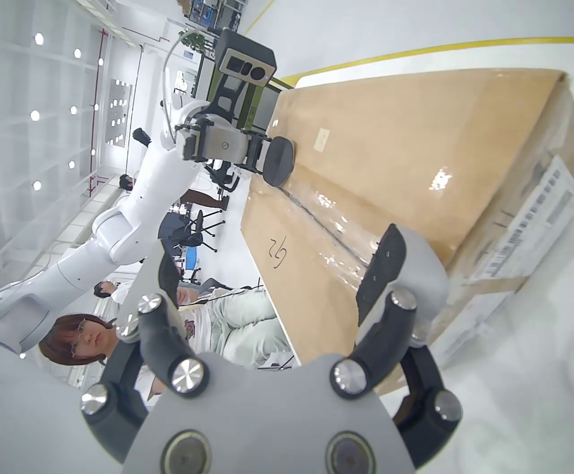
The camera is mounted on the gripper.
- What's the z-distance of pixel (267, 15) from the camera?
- Relative to the camera, pixel (267, 15) sits at a depth of 10.6 feet.
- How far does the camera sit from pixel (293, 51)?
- The estimated depth of pixel (293, 51) from the camera is 7.1 feet.
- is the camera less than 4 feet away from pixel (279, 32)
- Nope.
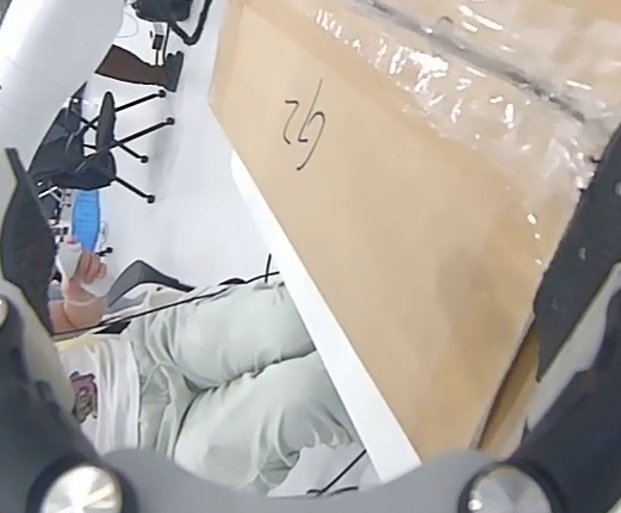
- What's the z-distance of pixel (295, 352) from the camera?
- Relative to the camera, pixel (295, 352) sits at a depth of 3.1 feet.
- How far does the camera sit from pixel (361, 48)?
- The estimated depth of pixel (361, 48) from the camera is 0.7 feet.
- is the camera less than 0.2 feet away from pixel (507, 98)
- Nope.
